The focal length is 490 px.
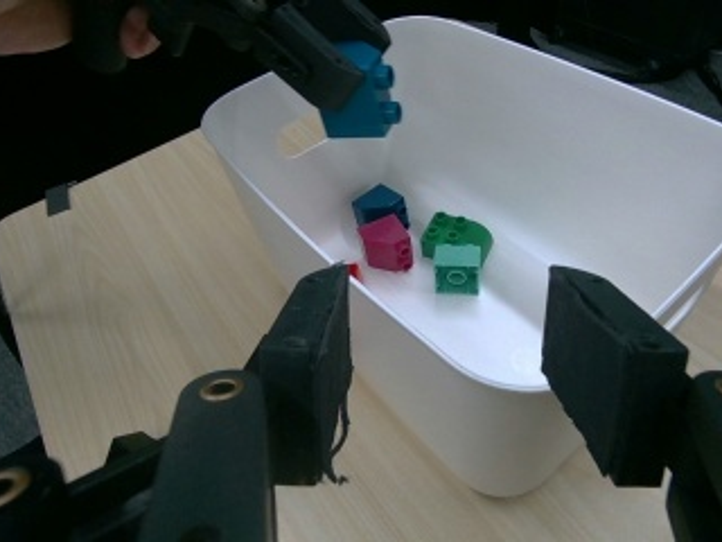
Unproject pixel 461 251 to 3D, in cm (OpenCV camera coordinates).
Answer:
(7.0, -1.3, 33.6)

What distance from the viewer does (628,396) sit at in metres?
0.07

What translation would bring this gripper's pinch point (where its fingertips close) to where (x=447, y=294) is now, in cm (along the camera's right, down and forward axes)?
(4.4, 1.1, 24.1)

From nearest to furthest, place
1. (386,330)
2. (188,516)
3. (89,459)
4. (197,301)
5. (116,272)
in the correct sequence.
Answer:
1. (188,516)
2. (386,330)
3. (89,459)
4. (197,301)
5. (116,272)

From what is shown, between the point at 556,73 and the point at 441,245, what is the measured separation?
0.13 m

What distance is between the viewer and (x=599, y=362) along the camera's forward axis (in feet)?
0.24

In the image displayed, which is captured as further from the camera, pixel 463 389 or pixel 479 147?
pixel 479 147

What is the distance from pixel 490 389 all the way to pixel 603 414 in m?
0.09

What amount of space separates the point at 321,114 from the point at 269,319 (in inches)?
7.75

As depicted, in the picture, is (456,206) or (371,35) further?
(456,206)

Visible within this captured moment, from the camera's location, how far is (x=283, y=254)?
284mm

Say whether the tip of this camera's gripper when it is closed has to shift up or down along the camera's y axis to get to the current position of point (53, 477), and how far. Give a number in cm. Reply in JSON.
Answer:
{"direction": "down", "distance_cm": 1.8}

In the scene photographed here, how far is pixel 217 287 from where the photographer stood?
1.321 feet

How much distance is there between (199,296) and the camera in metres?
0.40

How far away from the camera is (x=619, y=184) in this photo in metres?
0.28

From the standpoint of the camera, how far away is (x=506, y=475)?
0.22m

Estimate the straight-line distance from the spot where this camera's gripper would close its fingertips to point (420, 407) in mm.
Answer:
130

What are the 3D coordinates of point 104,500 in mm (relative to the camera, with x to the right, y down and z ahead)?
(-33, 30, 67)

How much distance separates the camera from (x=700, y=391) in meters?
0.06

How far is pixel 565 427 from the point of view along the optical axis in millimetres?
193

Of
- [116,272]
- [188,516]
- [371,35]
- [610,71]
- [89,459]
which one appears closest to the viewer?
[188,516]

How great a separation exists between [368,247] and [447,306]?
7.3 cm

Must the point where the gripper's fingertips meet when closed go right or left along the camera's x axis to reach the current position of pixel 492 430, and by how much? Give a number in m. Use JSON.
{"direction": "right", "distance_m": 0.031}

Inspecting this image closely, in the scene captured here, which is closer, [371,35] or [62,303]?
[371,35]

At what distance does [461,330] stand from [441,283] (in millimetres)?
38

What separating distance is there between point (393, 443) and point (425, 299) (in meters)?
0.11

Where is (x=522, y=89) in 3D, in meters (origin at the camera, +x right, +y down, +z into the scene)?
(0.102, -0.115, 0.301)
